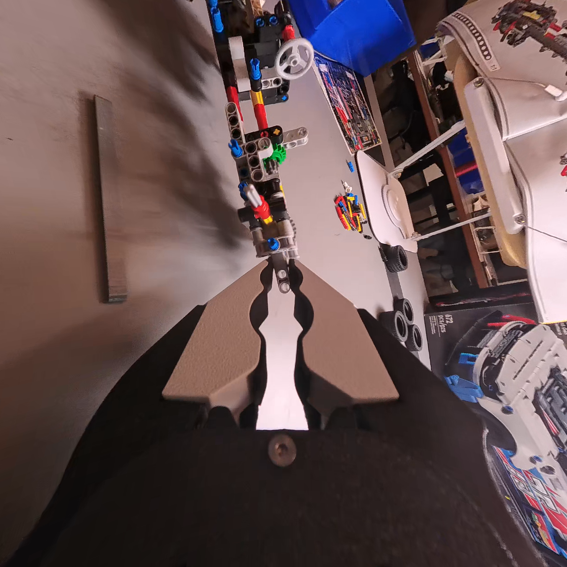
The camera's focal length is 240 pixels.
**Checking: how far is the spot at pixel (475, 300) from my camera right now?**
43.7 cm

**Is the spot at pixel (439, 252) or the spot at pixel (160, 84) the nearer one?**
The spot at pixel (160, 84)

**From the camera, how far is the spot at pixel (348, 201)?**
33.7 cm

**Let me know the depth of the spot at pixel (5, 538).**
8.7 cm

